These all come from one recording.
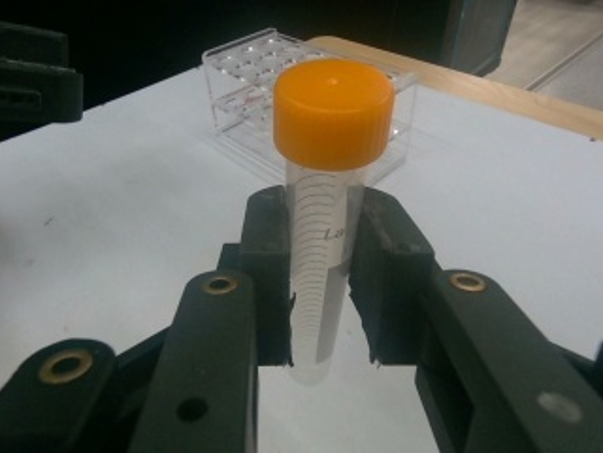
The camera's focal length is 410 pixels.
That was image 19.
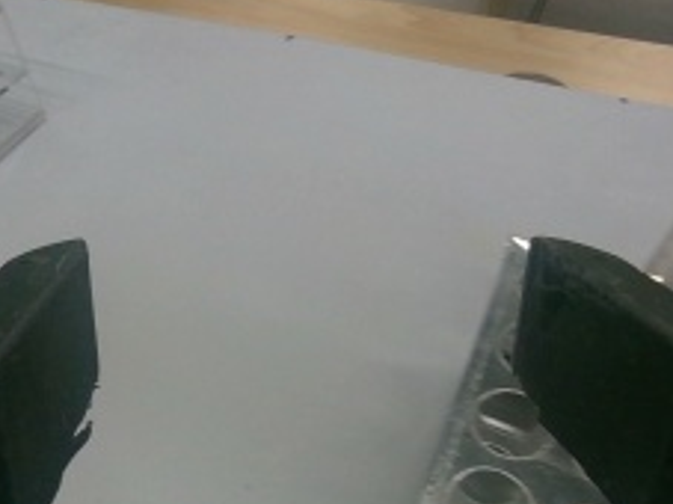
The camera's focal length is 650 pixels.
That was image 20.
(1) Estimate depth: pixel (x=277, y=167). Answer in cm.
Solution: 33.9
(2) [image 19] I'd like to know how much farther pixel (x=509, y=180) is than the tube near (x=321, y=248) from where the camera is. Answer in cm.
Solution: 22.8
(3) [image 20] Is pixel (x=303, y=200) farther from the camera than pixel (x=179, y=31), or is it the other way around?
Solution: pixel (x=179, y=31)
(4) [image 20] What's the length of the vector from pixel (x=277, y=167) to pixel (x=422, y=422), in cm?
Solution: 15.8
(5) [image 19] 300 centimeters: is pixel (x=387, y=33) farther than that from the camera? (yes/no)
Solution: No
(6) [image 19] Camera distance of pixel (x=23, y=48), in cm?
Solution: 24.2
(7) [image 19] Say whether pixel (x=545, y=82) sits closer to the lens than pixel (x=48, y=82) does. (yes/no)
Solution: No
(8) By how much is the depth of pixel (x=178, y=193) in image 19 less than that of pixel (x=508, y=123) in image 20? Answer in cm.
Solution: 4.8
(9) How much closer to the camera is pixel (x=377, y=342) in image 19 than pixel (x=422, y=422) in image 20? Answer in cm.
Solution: 15.8
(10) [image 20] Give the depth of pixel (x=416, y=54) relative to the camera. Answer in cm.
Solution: 44.8
